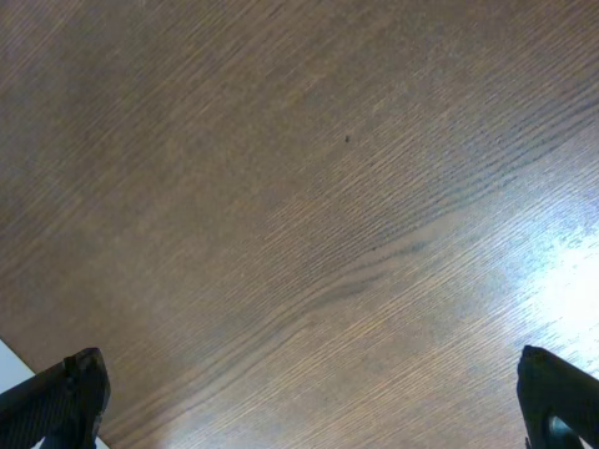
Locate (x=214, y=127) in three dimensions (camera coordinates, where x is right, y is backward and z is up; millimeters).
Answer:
(-59, -282, 67)

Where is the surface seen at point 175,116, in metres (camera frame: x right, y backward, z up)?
(-0.087, -0.283, 0.075)

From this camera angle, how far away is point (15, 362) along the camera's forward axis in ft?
1.03

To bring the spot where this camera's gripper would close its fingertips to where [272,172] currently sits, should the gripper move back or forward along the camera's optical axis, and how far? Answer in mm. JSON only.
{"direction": "forward", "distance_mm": 189}

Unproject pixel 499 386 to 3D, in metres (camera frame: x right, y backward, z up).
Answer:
(0.150, -0.299, -0.121)

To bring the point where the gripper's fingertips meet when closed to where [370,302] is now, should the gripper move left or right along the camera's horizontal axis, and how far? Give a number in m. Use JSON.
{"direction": "right", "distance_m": 0.051}

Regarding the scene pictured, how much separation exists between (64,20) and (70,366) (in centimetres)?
28.3

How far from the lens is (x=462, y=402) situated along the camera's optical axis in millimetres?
304

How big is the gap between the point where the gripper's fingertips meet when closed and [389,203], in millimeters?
202

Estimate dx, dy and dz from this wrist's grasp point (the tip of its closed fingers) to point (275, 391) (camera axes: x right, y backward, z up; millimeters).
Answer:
(-19, -220, -95)

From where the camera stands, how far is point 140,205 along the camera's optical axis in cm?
29.6

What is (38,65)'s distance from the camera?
284 mm

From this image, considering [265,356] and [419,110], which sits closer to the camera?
[419,110]

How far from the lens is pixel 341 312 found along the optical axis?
0.30 metres

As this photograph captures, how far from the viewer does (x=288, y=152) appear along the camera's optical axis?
0.28 metres

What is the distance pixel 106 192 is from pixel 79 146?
38mm

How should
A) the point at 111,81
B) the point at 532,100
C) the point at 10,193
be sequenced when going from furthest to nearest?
the point at 10,193 → the point at 111,81 → the point at 532,100

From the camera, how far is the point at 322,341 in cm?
30.4

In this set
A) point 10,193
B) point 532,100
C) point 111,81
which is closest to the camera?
point 532,100

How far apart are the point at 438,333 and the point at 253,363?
0.462ft

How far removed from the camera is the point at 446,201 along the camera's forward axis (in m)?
0.28

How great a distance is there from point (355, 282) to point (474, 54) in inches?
6.79

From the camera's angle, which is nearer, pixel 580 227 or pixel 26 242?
pixel 580 227

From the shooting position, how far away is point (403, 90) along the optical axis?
267 millimetres

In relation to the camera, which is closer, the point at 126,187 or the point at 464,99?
the point at 464,99

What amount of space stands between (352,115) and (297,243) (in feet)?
0.32

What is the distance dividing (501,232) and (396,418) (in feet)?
0.53
